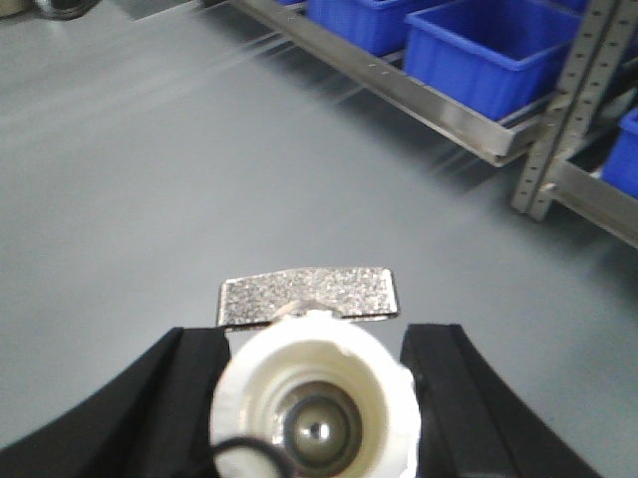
Looking through the camera, the white valve at 311,393 is about 11 cm away.
Looking through the camera, the flat speckled metal handle at 309,296 is about 18 cm away.
Looking through the camera, the spot at 552,49 is about 121 cm away.
Looking through the camera, the spot at 425,201 is about 155 cm away.
Looking through the camera, the spot at 507,329 is about 123 cm away.
Looking through the camera, the spot at 447,68 is about 133 cm away.
The depth at the spot at 266,333 is 11 cm.
Of the spot at 385,123 and the spot at 302,242, the one in front from the camera's view is the spot at 302,242.
